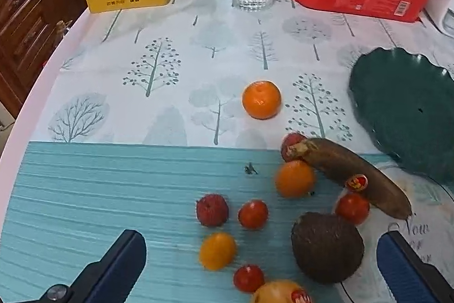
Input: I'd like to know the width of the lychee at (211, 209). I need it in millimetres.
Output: 31 millimetres.
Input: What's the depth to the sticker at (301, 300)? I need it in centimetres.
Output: 19.9 centimetres.
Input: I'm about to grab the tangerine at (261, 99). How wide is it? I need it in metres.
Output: 0.047 metres.
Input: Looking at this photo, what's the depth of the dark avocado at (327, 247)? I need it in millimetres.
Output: 222 millimetres.
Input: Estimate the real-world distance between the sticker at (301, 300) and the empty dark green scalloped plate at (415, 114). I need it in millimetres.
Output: 303 millimetres.
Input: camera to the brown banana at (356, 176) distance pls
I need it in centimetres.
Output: 27.6 centimetres.
